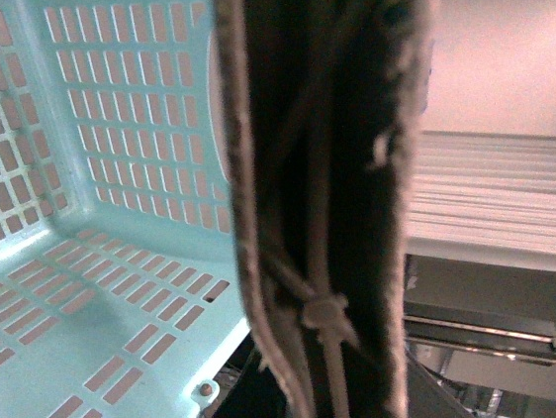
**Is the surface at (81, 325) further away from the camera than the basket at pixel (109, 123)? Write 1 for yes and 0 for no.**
0

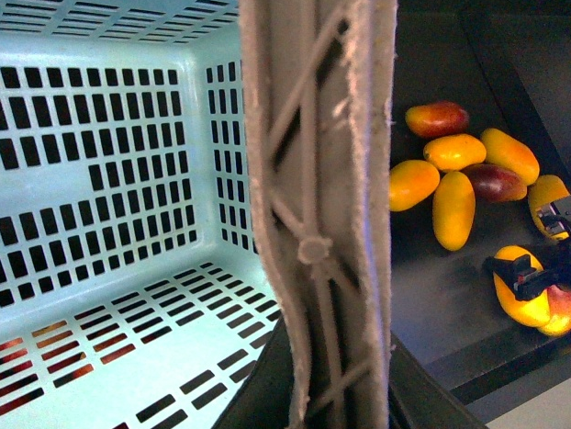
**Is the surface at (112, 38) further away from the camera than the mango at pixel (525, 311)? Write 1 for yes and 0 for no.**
0

